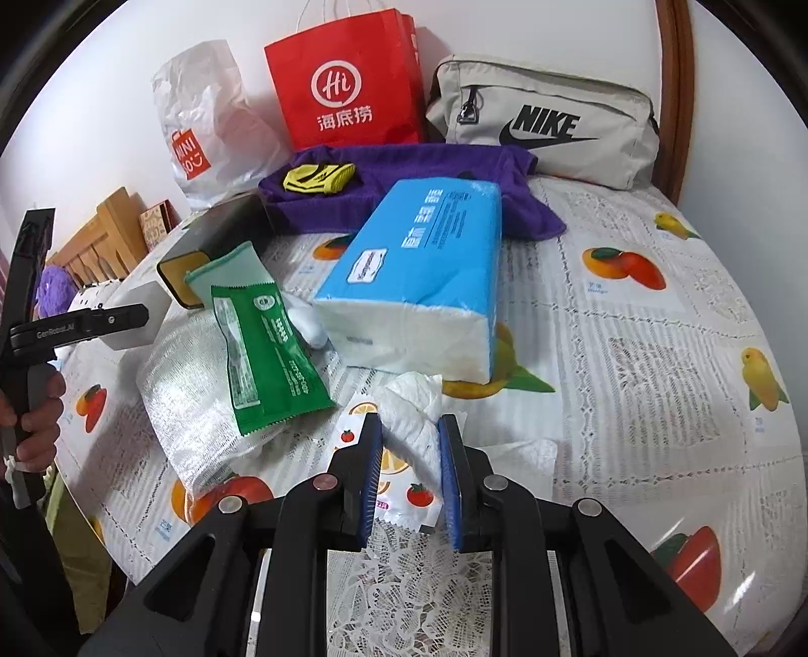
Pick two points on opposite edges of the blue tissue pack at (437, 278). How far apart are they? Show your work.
Real size ~ 8.6 cm
Edges: (330, 271), (497, 282)
Size in the image = sqrt((497 - 330)**2 + (282 - 271)**2) = 167 px
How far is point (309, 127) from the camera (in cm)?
41.7
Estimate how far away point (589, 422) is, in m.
0.14
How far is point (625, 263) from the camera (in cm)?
22.2
